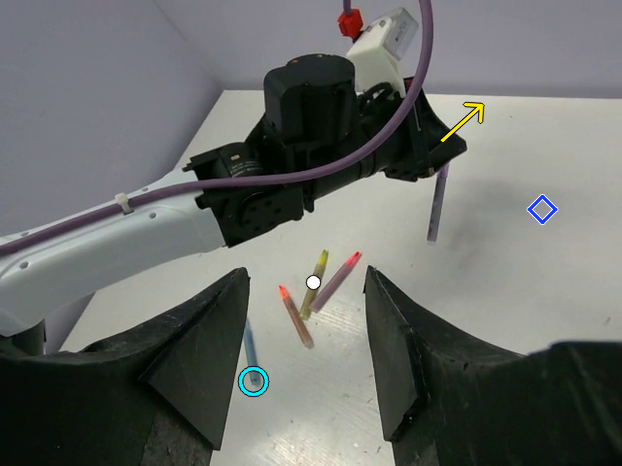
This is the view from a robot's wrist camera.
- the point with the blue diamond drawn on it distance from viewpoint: 18.4 inches.
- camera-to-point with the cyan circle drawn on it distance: 20.7 inches.
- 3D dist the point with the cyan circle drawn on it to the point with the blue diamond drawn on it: 17.3 inches.
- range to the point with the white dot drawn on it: 22.0 inches.
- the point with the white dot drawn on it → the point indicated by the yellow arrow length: 14.6 inches.
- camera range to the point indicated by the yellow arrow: 22.8 inches.
